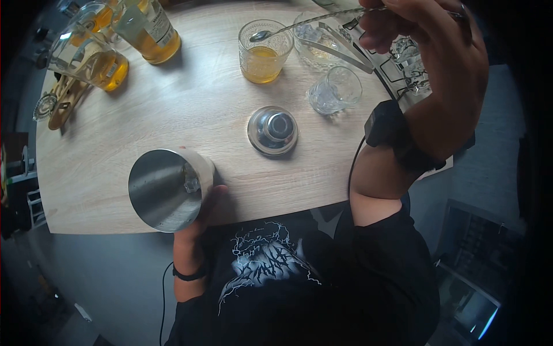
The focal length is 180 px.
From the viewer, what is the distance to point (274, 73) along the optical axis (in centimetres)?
26.1

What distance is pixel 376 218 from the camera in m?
0.226

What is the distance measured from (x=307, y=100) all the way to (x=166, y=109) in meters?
0.266

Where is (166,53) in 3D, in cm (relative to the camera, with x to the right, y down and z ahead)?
(-18.6, -24.7, 24.6)

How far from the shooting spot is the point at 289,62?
287 mm

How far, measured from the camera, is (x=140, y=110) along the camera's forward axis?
27.1cm

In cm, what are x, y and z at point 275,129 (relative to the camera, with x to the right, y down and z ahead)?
(2.0, -6.6, 22.8)

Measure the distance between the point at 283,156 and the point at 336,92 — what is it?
0.167 meters

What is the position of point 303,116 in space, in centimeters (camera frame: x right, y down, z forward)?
(7.9, -11.6, 30.9)

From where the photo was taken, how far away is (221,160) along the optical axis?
0.307m

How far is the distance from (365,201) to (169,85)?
41.7 centimetres

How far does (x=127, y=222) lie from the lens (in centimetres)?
29.8

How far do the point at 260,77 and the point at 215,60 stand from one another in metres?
0.103

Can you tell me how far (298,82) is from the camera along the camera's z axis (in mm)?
297

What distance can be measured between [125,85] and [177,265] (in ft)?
1.294

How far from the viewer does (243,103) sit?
29.5cm

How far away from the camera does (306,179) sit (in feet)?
1.073
